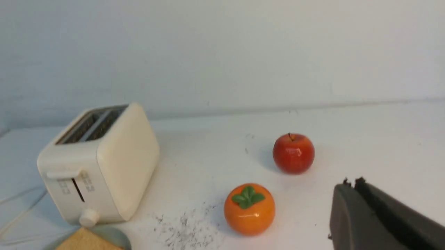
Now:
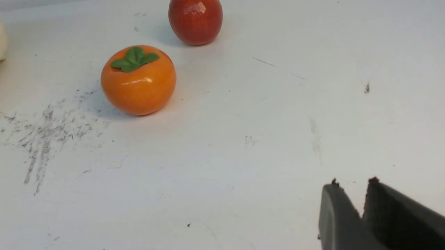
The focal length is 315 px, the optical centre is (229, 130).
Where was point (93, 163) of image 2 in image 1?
out of view
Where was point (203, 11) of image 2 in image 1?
[299, 155]
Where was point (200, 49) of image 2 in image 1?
[294, 178]
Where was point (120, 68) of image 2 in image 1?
[238, 204]
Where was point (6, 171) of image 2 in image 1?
out of view
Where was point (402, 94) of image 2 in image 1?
out of view
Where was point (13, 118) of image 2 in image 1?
[161, 219]
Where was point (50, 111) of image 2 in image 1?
[186, 219]
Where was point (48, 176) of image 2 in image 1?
out of view
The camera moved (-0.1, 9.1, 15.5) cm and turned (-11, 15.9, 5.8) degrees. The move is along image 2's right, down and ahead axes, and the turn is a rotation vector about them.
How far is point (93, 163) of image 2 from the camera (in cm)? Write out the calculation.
Same point in image 1: out of view, so can't triangulate
Estimated depth ≈ 32.3 cm
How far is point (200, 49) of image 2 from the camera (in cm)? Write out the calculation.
Same point in image 1: (294, 178)
Lens distortion: small
Corrected for the turn = (294, 178) rotated by (11, -15.9, -5.8) degrees = (207, 114)
Disparity in y = 114 - 49 = 65 px
Pixels from centre = 114 - 130 = -16 px
Depth = (focal length * move down - pixels from centre * move ahead) / disparity = (315 * 9.1 - (-16) * 15.5) / 65 = (2866.5 - (-248)) / 65 = 3114.5 / 65 = 47.9 cm
